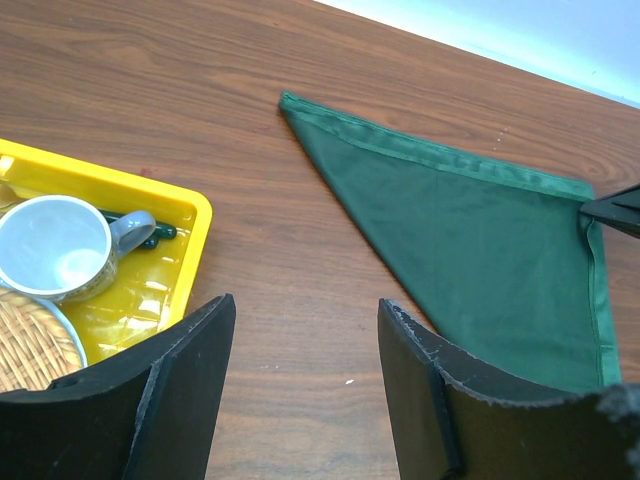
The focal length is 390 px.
Q1. Is the yellow plastic tray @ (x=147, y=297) right of the gripper or left of it?
A1. Left.

Q2. Lateral offset direction of the brown woven disc relative to the TCP: left or right?
A2. Left.

Q3. Please report the distance between the lens and the yellow plastic tray. Measure in centimetres.
A3. 34.1 centimeters.

Q4. How far should I advance the hand so its fingertips are level with the brown woven disc in centimetres?
A4. 4.6 centimeters.

